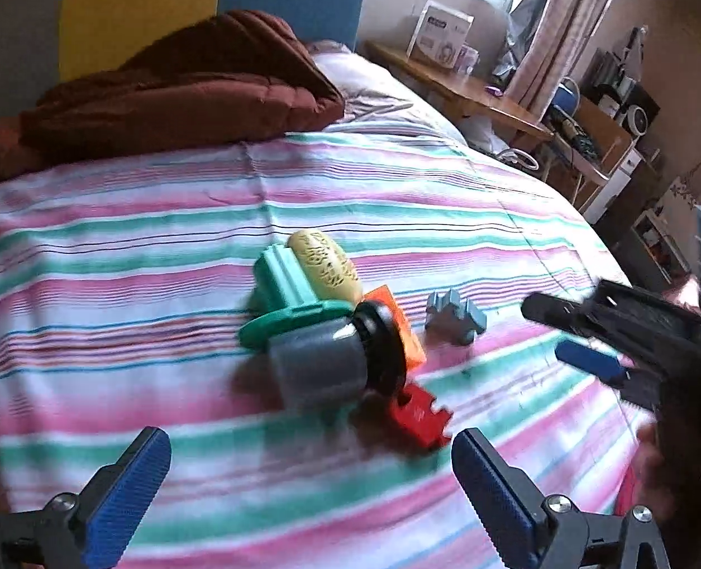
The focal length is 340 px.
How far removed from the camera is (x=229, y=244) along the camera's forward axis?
251 millimetres

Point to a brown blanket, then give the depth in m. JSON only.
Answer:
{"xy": [179, 94], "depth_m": 0.278}

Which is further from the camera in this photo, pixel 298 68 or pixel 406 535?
pixel 298 68

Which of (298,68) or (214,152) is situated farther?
(298,68)

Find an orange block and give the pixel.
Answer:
(397, 323)

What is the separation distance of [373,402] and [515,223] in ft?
1.15

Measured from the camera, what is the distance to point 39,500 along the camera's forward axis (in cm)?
9.4

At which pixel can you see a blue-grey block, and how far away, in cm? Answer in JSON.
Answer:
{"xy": [454, 318], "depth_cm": 25.1}

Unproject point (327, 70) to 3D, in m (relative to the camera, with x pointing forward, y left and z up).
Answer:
(0.554, 0.030, 0.404)

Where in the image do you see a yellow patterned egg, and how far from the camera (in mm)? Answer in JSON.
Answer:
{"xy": [324, 265], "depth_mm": 234}

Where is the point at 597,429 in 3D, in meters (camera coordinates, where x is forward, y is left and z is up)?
(0.253, -0.251, -0.129)

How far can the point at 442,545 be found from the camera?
15.5 centimetres

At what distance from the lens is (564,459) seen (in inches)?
8.64

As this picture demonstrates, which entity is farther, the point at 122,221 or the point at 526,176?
the point at 526,176

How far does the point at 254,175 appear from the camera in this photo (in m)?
0.32

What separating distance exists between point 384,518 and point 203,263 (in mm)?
208

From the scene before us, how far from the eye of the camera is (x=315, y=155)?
37.0 cm

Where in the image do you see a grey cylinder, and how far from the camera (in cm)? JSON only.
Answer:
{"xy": [318, 365], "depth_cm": 17.0}

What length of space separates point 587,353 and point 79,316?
0.35 m

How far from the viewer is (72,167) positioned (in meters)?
0.26

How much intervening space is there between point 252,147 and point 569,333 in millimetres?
339

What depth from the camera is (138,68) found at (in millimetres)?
379
